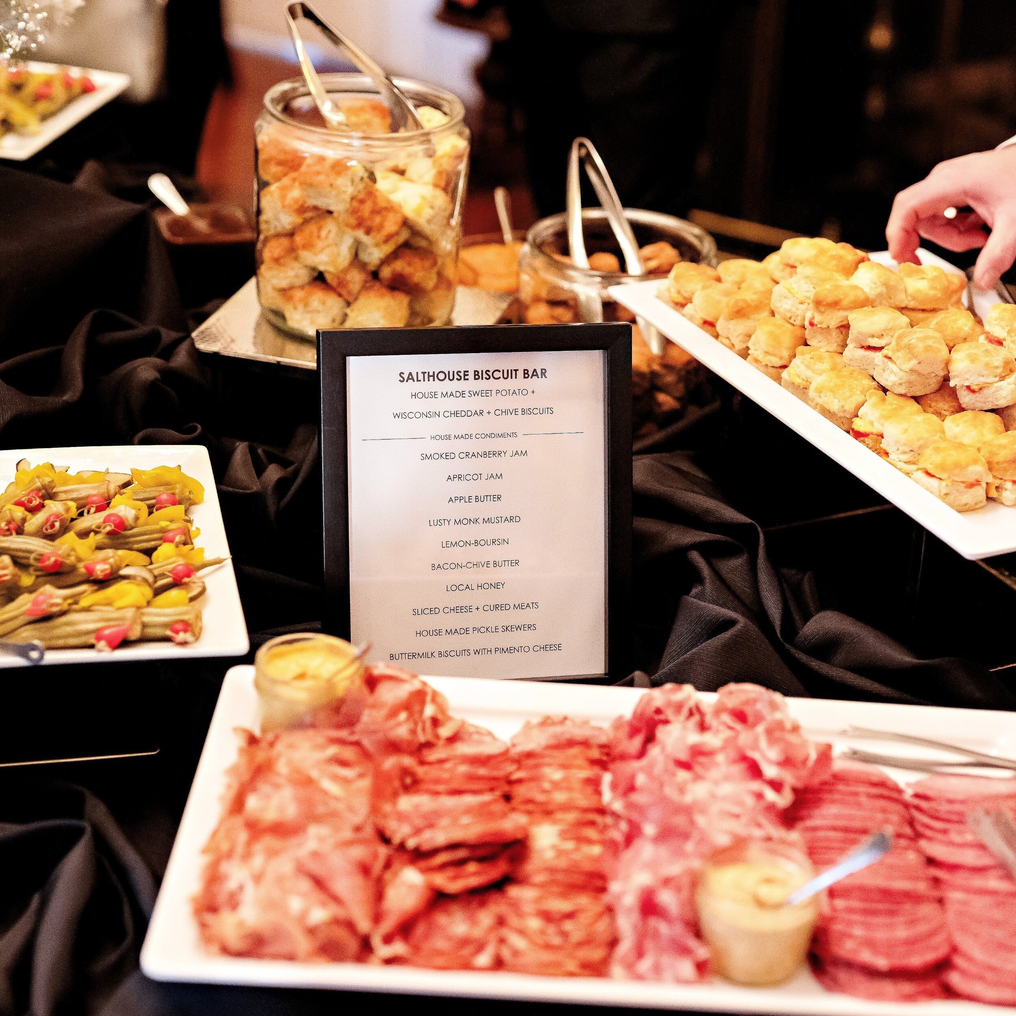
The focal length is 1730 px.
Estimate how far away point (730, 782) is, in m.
1.01
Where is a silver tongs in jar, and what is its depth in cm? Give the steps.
Location: (618, 229)
Endpoints: (577, 137), (652, 350)
Span in pixels = √((652 - 577)² + (350 - 137)²) = 226 px
Physical span ≈ 20.6 cm
Distance = focal length × physical span / span in pixels = 1730 × 20.6 / 226 = 157.7 cm
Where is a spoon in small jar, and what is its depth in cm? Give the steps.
Location: (844, 867)
Endpoints: (783, 905), (892, 835)
Span in pixels = √((892 - 783)² + (905 - 835)²) = 130 px
Physical span ≈ 7.1 cm
Distance = focal length × physical span / span in pixels = 1730 × 7.1 / 130 = 94.5 cm
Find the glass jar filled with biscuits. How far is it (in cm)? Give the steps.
Location: (359, 207)
Endpoints: (350, 327), (367, 77)
Span in pixels = √((367 - 350)² + (327 - 77)²) = 251 px
Physical span ≈ 21.0 cm
Distance = focal length × physical span / span in pixels = 1730 × 21.0 / 251 = 144.7 cm
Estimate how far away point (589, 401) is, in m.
1.25
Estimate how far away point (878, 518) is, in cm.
146.8
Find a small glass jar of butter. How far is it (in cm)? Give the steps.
Location: (756, 912)
Endpoints: (753, 842), (759, 986)
Span in pixels = √((759 - 753)² + (986 - 842)²) = 144 px
Physical span ≈ 7.9 cm
Distance = focal length × physical span / span in pixels = 1730 × 7.9 / 144 = 94.9 cm
